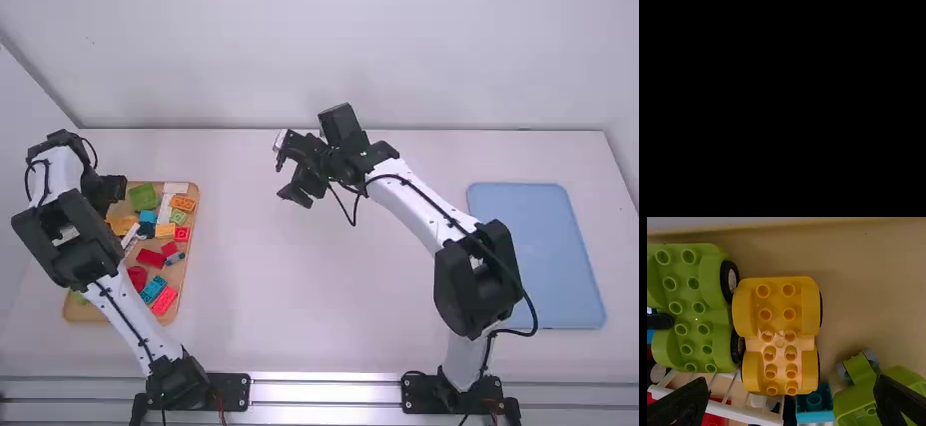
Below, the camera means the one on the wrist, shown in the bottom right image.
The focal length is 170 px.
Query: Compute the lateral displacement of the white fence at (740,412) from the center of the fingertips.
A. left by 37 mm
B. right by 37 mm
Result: A.
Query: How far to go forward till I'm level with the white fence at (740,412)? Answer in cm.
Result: 1.2 cm
